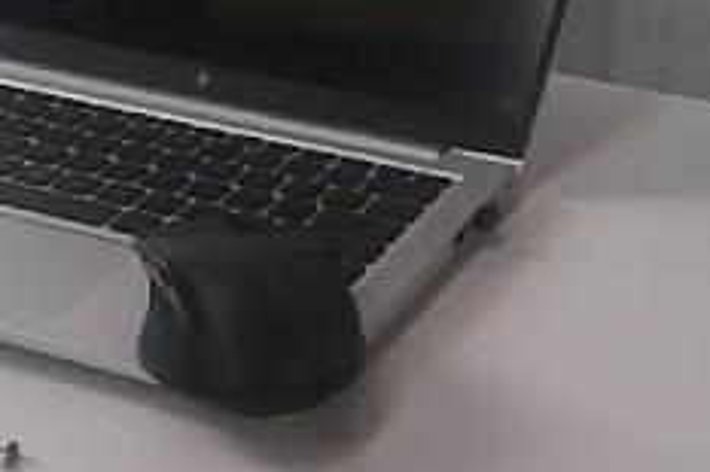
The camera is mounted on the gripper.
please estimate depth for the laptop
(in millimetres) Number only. 637
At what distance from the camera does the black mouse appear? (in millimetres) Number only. 440
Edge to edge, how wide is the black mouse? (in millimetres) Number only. 64
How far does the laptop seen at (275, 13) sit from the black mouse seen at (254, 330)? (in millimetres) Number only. 248
